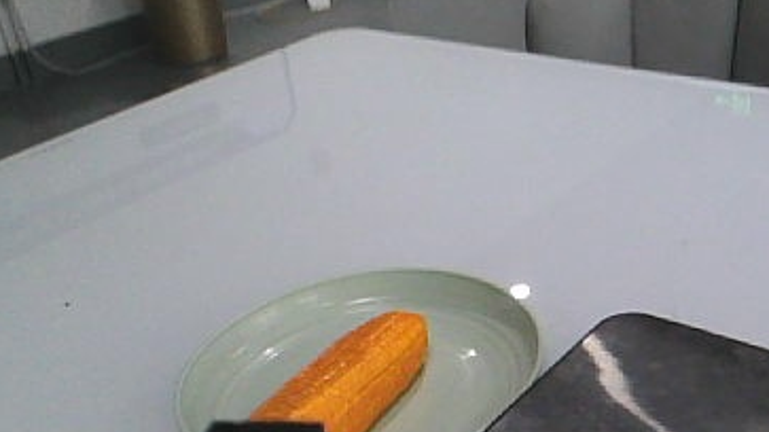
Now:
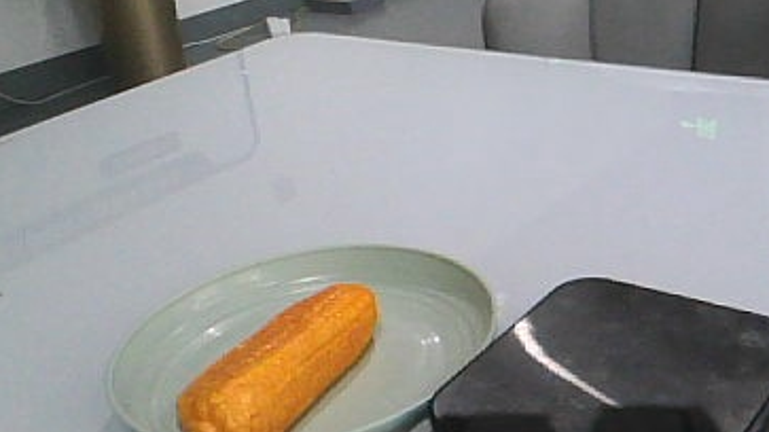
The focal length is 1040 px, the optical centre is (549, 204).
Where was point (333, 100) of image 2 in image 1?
[380, 103]
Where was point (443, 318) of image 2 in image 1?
[490, 344]
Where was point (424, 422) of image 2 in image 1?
out of view
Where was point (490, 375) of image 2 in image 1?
[537, 412]
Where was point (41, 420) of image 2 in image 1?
out of view
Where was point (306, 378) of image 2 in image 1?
[363, 406]
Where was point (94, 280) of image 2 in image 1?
[157, 290]
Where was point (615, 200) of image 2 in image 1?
[655, 220]
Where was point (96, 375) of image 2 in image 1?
[163, 390]
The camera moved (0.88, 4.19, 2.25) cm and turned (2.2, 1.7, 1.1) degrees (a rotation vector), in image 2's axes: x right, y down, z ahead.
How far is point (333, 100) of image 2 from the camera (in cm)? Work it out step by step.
In image 1: (380, 103)
Lens distortion: small
With the camera's turn undone = (380, 103) rotated by (-2.2, -1.7, -1.1) degrees = (347, 146)
Shift in y = 146 − 100 = 46 px
Pixels from centre = 146 − 204 = -58 px
Depth = (focal length × move down − pixels from centre × move ahead) ÷ shift = (1040 × 4.19 − (-58) × 2.25) ÷ 46 = (4357.6 − (-130.5)) ÷ 46 = 4488.1 ÷ 46 = 97.6 cm
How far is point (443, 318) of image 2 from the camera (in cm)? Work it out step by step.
In image 1: (490, 344)
Lens distortion: small
With the camera's turn undone = (490, 344) rotated by (-2.2, -1.7, -1.1) degrees = (462, 387)
Shift in y = 387 − 318 = 69 px
Pixels from centre = 387 − 204 = 183 px
Depth = (focal length × move down − pixels from centre × move ahead) ÷ shift = (1040 × 4.19 − 183 × 2.25) ÷ 69 = (4357.6 − 411.75) ÷ 69 = 3945.85 ÷ 69 = 57.2 cm
